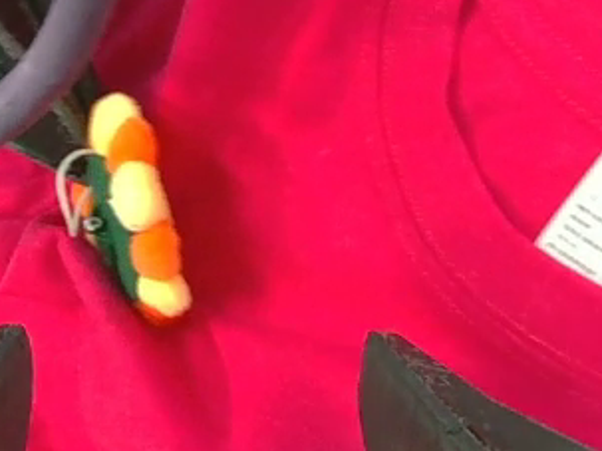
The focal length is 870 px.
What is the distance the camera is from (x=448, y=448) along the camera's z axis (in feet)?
0.32

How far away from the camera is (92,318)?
0.26 m

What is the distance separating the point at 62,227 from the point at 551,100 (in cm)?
15.0

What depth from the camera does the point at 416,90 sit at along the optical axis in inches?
9.01

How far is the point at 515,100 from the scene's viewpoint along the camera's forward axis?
0.715ft

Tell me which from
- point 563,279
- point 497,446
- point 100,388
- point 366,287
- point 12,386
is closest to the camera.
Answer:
point 497,446

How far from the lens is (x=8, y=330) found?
0.444 ft

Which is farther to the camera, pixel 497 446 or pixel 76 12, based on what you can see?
pixel 76 12

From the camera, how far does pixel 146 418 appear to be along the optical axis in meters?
0.23

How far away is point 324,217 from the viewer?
0.24 meters

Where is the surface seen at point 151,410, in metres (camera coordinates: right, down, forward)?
(-0.041, 0.051, 0.235)

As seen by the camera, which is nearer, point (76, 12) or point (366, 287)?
point (76, 12)

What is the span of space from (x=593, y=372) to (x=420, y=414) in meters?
0.11

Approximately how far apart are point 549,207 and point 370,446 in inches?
3.74

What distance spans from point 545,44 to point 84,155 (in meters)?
0.13

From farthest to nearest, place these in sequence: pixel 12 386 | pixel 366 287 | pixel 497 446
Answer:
pixel 366 287 → pixel 12 386 → pixel 497 446

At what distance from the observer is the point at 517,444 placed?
3.73 inches

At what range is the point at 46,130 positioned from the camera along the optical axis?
0.24 metres

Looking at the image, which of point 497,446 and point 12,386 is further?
point 12,386

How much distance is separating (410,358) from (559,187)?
0.10m

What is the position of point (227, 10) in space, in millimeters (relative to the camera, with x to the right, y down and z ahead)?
(-21, -60, 243)

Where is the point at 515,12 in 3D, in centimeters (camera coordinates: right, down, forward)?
(5.2, -5.2, 22.0)
